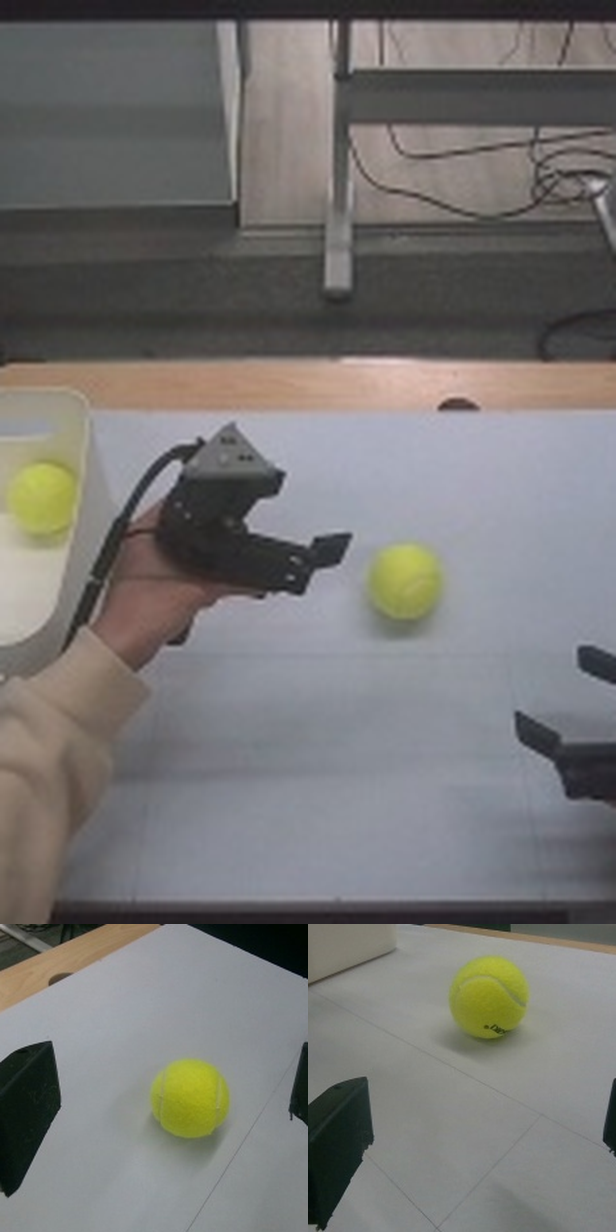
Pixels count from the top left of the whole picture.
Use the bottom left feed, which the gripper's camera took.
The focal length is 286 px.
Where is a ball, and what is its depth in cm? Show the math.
Pixel: (190, 1098)
Edges: (190, 1058), (190, 1138)
Apparent size = 1138 - 1058 = 80 px
Actual size: about 6.3 cm
Depth = focal length * actual size / apparent size = 286 * 6.3 / 80 = 22.5 cm
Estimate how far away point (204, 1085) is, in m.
0.216
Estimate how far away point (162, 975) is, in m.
0.413
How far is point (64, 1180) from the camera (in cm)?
22.2
